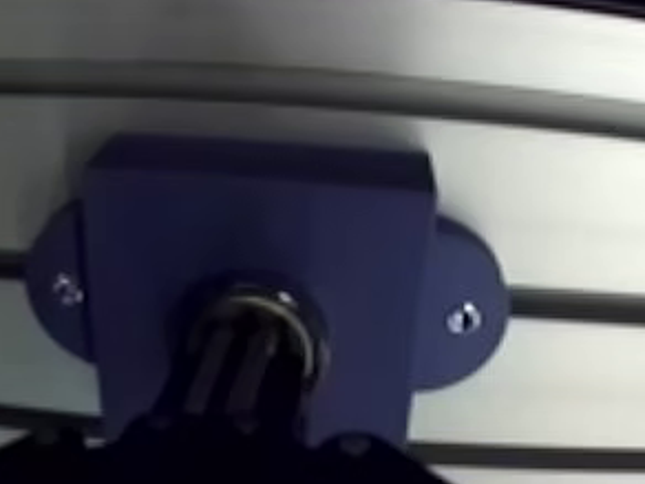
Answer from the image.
<question>distance from camera to the point at 467,160?</question>
<answer>Depth: 19.3cm.</answer>
<question>What's the z-distance of the point at 7,71 from the camera?</question>
<answer>It's about 19.4cm away.</answer>
<question>What's the distance to the point at 601,67 from the camera position?</question>
<answer>The depth is 18.1cm.</answer>
<question>Along the viewing direction, how far away is the point at 109,85?</question>
<answer>The depth is 19.5cm.</answer>
<question>Estimate the true distance between the point at 7,71 and the point at 526,432.</question>
<answer>Somewhere around 16.6cm.</answer>
